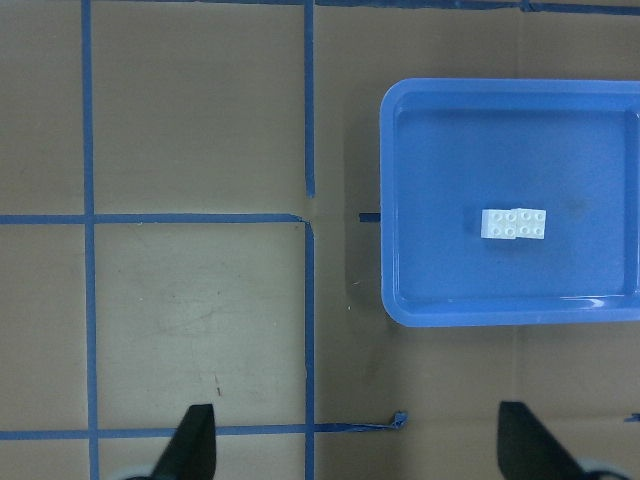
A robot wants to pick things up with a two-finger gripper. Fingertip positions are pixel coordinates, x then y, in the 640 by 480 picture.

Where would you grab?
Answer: [[509, 200], [509, 246]]

